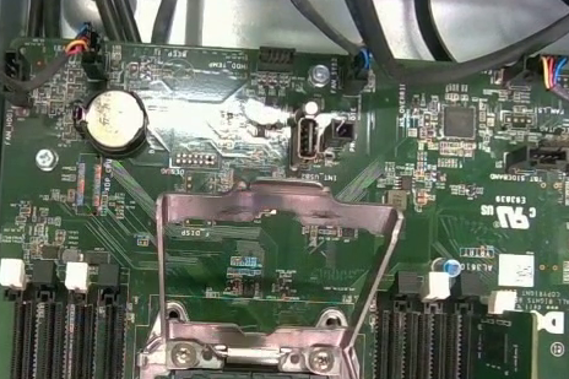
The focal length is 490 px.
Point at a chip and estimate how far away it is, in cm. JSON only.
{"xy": [458, 117], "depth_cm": 17.8}
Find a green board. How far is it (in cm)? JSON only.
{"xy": [424, 153], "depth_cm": 17.7}
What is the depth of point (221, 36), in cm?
19.0
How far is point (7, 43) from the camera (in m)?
0.171
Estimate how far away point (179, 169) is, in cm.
17.3
